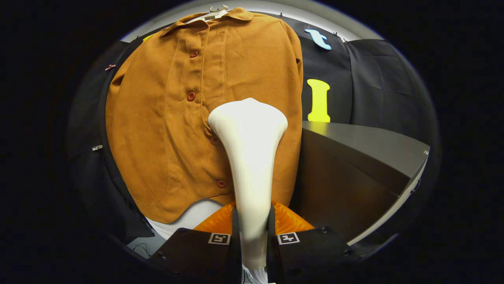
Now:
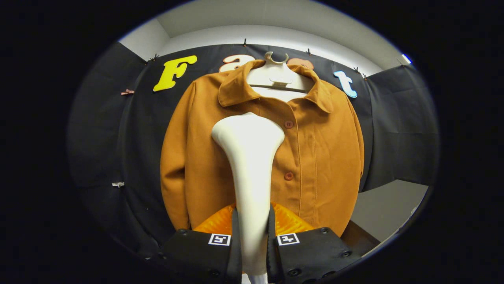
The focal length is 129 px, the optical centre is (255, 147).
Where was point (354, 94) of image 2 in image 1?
[328, 47]
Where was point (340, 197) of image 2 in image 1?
[263, 79]
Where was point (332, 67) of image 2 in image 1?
[305, 26]
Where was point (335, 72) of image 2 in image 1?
[307, 29]
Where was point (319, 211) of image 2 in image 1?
[231, 94]
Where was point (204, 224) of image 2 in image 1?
on the gripper
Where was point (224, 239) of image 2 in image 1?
on the gripper
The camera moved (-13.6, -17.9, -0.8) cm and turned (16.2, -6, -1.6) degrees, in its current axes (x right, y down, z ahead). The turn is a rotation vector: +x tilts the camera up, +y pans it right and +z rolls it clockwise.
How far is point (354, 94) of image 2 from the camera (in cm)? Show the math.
Match in image 1: (328, 47)
Lens distortion: too large to triangulate
Depth by eye ≈ 65.4 cm
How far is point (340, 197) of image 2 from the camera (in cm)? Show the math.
Match in image 1: (263, 79)
Lens distortion: too large to triangulate
Depth by eye ≈ 19.9 cm
